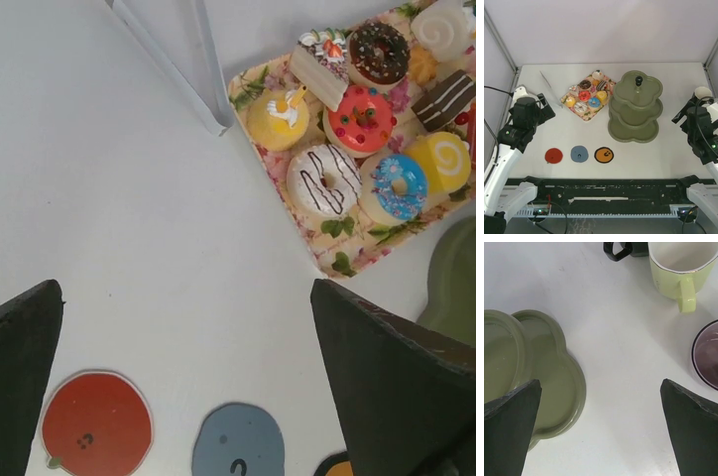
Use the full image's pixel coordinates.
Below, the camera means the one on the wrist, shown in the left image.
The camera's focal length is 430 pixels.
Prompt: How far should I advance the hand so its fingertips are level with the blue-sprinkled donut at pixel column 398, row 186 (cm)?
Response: 21.2 cm

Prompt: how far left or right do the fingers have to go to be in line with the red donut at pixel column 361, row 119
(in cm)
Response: 16.1 cm right

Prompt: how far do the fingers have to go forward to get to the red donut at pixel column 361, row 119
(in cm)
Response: 25.6 cm

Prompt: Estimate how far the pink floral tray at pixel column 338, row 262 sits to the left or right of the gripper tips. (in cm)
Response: 14.1 cm right

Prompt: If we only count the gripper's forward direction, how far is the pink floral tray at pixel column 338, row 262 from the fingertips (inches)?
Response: 6.2 in

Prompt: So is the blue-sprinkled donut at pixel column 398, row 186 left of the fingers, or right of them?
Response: right

